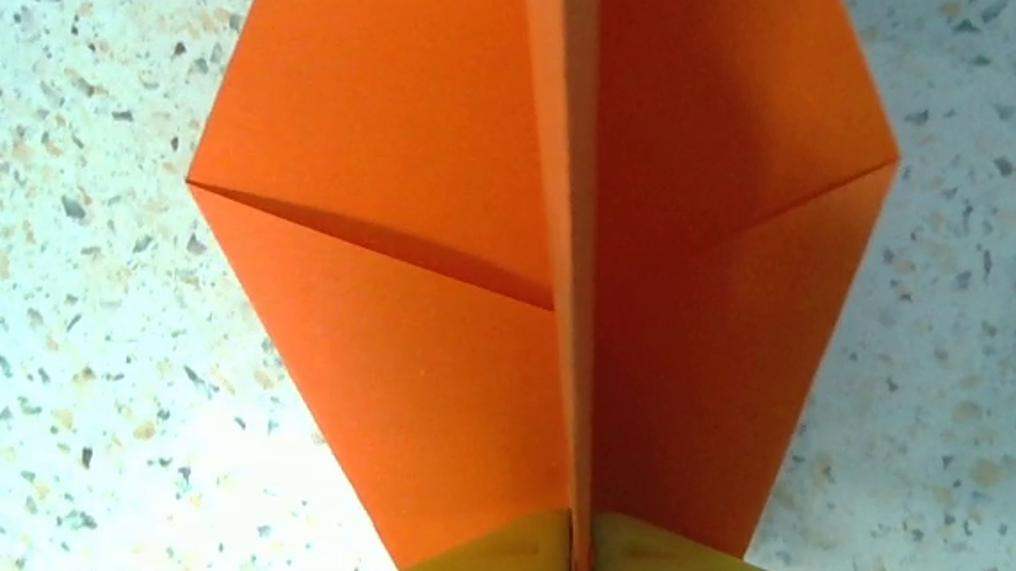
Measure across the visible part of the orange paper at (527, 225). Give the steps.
Actual span ~ 8.1 cm
Edge pixels: (210, 225), (870, 225)
Span in pixels = 870 - 210 = 660 px
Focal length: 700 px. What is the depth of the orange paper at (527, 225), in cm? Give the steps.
Depth = focal length * actual span / span in pixels = 700 * 8.1 / 660 = 8.6 cm
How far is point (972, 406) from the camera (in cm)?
10.2
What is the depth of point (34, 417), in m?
0.118
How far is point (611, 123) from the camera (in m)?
0.079
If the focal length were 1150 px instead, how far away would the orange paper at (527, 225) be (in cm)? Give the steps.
Depth = focal length * actual span / span in pixels = 1150 * 8.1 / 660 = 14.1 cm
